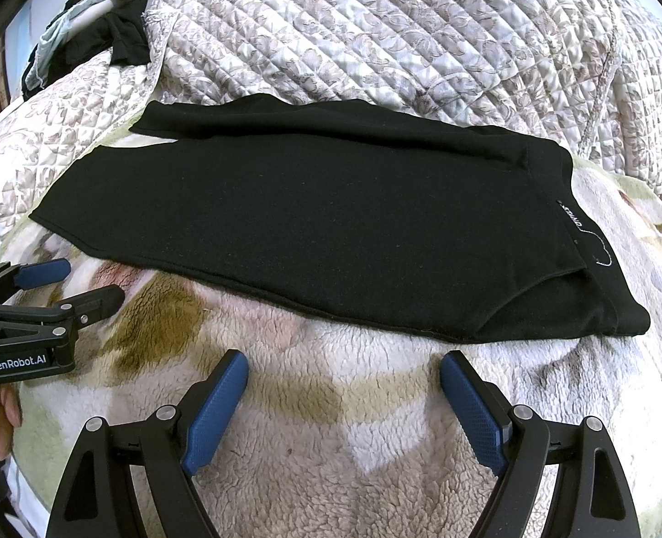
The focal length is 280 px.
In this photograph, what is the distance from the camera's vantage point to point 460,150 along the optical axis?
0.736ft

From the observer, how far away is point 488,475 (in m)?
0.069

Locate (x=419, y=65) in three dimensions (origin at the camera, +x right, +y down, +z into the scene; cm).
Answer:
(11.9, -28.6, 30.5)

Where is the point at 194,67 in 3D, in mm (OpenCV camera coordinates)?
(-236, -347, 349)

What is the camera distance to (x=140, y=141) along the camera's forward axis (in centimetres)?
30.2

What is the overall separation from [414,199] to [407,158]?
65mm

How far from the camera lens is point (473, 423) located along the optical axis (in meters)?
0.070

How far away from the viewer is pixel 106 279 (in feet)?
0.478

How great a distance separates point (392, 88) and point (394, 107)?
0.096ft

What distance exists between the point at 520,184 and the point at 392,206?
129mm

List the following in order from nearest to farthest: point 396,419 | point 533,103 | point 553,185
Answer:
point 396,419, point 553,185, point 533,103

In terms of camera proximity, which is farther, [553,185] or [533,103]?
[533,103]

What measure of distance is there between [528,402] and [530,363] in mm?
20

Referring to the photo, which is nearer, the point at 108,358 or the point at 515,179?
the point at 108,358

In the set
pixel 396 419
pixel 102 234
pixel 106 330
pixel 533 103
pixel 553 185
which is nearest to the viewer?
pixel 396 419

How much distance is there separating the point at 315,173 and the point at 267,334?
12.6 cm

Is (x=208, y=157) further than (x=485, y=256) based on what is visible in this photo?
Yes

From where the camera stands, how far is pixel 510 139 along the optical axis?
0.222 metres

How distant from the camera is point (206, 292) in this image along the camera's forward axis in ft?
0.431

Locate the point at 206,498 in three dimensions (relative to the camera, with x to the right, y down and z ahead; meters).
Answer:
(-0.046, 0.080, 0.067)

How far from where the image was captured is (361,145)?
233 mm

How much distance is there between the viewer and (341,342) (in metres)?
0.116

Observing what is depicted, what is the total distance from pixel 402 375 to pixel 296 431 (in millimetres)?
47
